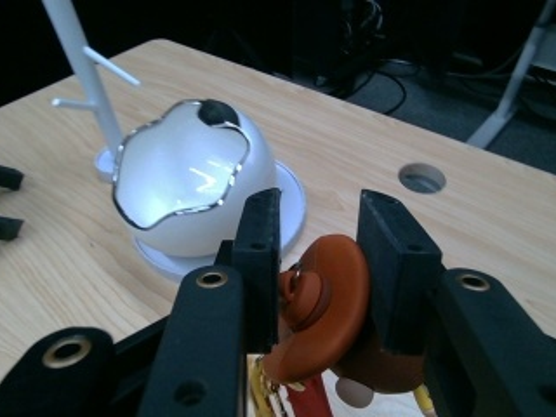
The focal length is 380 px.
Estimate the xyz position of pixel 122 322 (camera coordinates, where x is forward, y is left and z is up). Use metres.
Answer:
(0.304, 0.124, -0.091)

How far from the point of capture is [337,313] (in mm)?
92

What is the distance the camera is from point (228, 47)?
158.4 cm

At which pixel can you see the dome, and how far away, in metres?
(185, 174), 0.333 metres

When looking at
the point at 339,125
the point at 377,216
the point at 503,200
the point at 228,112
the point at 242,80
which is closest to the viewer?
the point at 377,216

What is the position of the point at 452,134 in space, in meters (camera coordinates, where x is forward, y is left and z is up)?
(1.506, -0.709, 0.300)

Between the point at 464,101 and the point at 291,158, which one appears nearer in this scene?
the point at 291,158

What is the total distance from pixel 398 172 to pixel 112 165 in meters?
0.315

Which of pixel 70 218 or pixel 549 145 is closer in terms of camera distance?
pixel 70 218

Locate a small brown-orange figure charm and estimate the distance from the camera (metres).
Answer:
(322, 301), 0.096 metres

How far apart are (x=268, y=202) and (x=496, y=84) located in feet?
6.717

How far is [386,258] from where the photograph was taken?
83mm

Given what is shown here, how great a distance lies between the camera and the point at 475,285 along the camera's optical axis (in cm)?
7.2

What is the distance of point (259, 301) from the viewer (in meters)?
0.080

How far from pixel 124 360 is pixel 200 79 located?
1.843 ft

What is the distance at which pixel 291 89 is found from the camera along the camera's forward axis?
540 millimetres

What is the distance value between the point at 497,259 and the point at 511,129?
4.880ft

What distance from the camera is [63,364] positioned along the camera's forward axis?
5.6 cm

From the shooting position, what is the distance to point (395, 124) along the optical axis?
471 millimetres
